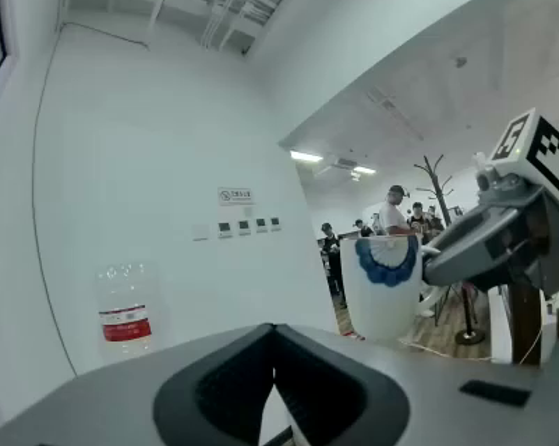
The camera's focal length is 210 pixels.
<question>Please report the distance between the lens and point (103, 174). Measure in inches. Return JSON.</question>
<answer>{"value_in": 33.0}</answer>
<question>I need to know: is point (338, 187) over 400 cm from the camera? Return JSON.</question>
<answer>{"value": true}</answer>
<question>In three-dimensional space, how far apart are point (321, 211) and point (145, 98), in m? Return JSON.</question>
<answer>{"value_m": 4.167}</answer>
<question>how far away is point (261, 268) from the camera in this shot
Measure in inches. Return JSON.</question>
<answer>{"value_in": 51.3}</answer>
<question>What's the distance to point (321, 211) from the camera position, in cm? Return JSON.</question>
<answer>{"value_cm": 480.1}</answer>
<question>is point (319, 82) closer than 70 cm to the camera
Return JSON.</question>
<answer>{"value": false}</answer>
